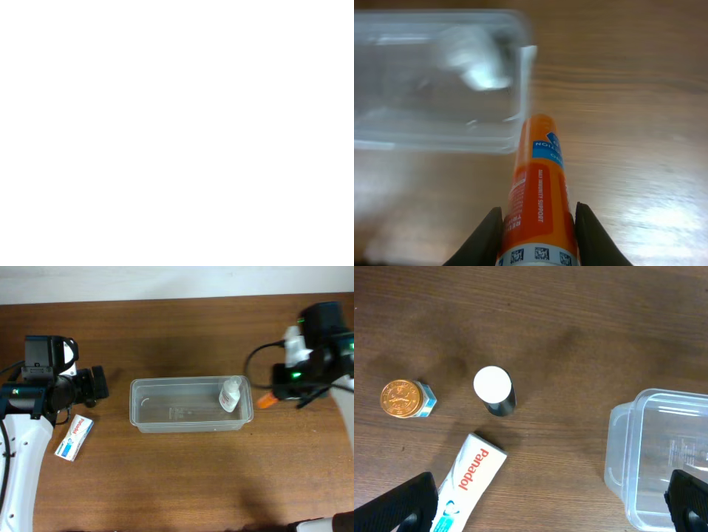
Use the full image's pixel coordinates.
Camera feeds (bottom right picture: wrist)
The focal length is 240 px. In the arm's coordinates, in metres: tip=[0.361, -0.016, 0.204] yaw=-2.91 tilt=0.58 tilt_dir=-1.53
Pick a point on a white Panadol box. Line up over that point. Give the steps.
White Panadol box: at (469, 480)
Going straight down, the gripper lands at: (533, 443)
Gap right in the image ≈ -0.071 m
Gap up in the image ≈ -0.038 m
Image right, in the arm's axes = (cos(yaw), sin(yaw)) = (cos(-2.91), sin(-2.91)) = (-0.973, -0.230)
Image up, in the arm's axes = (-sin(yaw), cos(yaw)) = (0.230, -0.973)
Move = gap right × image right + gap up × image up = -0.071 × (-0.973, -0.230) + (-0.038) × (0.230, -0.973) = (0.060, 0.053) m
Goal = tip + move = (0.361, -0.016) + (0.060, 0.053) = (0.421, 0.037) m
Distance to move = √(0.060² + 0.053²) = 0.080 m
Lined up to begin with (within 0.02 m)? 0.080 ≥ 0.02, so no
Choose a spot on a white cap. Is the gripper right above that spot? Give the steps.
White cap: at (495, 389)
Going straight down, the gripper lands at: (533, 443)
Gap right in the image ≈ -0.037 m
Gap up in the image ≈ 0.052 m
Image right, in the arm's axes = (cos(yaw), sin(yaw)) = (cos(-2.91), sin(-2.91)) = (-0.973, -0.230)
Image up, in the arm's axes = (-sin(yaw), cos(yaw)) = (0.230, -0.973)
Move = gap right × image right + gap up × image up = -0.037 × (-0.973, -0.230) + 0.052 × (0.230, -0.973) = (0.048, -0.042) m
Goal = tip + move = (0.361, -0.016) + (0.048, -0.042) = (0.409, -0.058) m
Distance to move = √(0.048² + (-0.042)²) = 0.064 m
Lined up (within 0.02 m)? 0.064 ≥ 0.02, so no
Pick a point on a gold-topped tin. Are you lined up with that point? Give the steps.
Gold-topped tin: at (405, 399)
Going straight down, the gripper lands at: (533, 443)
Gap right in the image ≈ -0.134 m
Gap up in the image ≈ 0.048 m
Image right, in the arm's axes = (cos(yaw), sin(yaw)) = (cos(-2.91), sin(-2.91)) = (-0.973, -0.230)
Image up, in the arm's axes = (-sin(yaw), cos(yaw)) = (0.230, -0.973)
Move = gap right × image right + gap up × image up = -0.134 × (-0.973, -0.230) + 0.048 × (0.230, -0.973) = (0.141, -0.016) m
Goal = tip + move = (0.361, -0.016) + (0.141, -0.016) = (0.502, -0.032) m
Distance to move = √(0.141² + (-0.016)²) = 0.142 m
Lined up (within 0.02 m)? 0.142 ≥ 0.02, so no
